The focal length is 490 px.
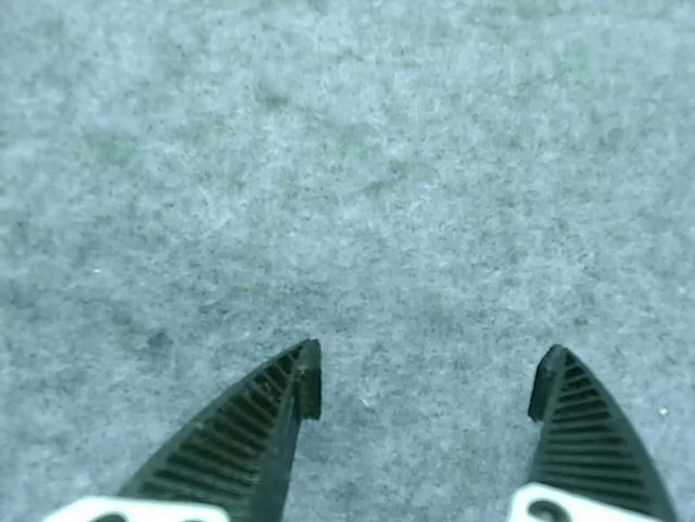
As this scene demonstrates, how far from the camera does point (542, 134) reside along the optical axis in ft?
0.471

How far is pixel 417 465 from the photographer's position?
13.4 cm

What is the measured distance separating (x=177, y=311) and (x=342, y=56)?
0.280ft

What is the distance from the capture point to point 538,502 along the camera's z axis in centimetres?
7.1

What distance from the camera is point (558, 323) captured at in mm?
139

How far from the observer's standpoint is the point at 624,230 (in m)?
0.143

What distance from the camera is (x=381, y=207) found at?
0.453 feet

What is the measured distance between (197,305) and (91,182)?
0.044m

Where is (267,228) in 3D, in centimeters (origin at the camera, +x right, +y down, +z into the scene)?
(-2.5, -0.9, 13.5)

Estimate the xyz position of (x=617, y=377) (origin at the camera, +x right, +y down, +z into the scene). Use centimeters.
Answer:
(7.3, 3.3, 13.9)

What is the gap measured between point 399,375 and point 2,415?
0.345 feet

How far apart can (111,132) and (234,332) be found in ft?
0.211

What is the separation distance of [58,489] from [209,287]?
0.213 ft

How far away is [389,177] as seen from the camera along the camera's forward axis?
0.456 feet

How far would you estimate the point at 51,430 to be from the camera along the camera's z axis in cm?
12.8

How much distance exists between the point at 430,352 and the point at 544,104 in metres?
0.080

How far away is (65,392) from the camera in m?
0.129

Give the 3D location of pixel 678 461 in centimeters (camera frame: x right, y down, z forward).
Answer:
(9.0, 5.6, 13.8)
